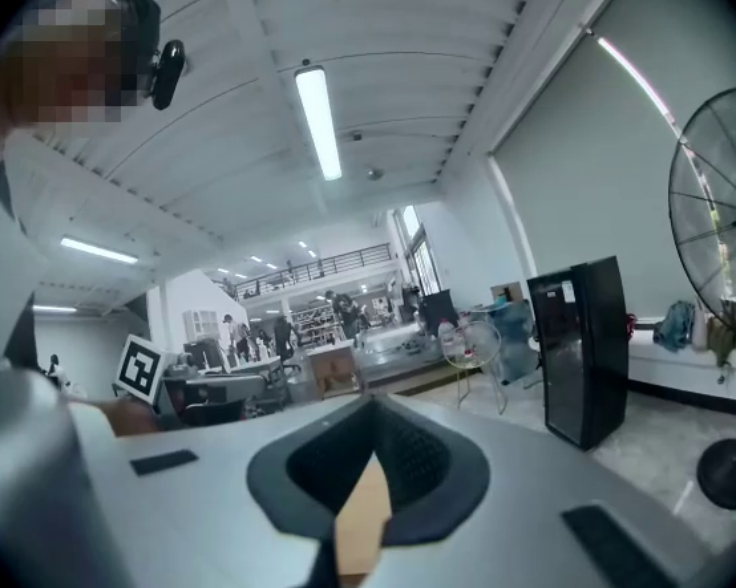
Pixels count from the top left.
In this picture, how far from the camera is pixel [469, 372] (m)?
2.424 meters

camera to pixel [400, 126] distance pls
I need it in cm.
181.9 centimeters

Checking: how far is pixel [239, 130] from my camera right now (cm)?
134.1 centimeters

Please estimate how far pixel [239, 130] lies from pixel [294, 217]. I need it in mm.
1748 millimeters

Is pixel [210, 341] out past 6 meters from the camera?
nope

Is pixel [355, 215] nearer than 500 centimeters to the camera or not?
yep

